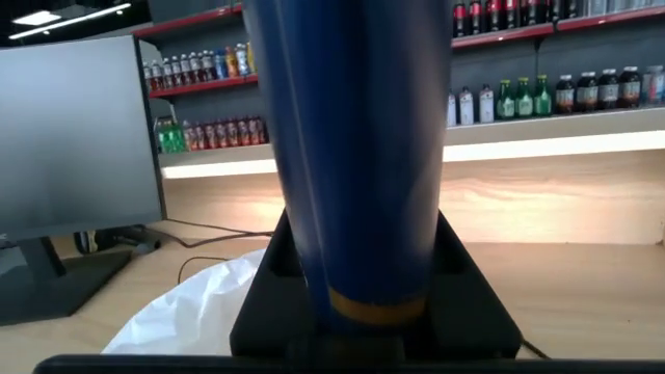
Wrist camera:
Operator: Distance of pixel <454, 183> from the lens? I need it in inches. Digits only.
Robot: 21.1
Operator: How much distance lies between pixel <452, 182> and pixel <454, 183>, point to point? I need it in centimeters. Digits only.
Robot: 0.4
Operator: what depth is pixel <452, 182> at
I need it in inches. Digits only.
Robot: 21.1
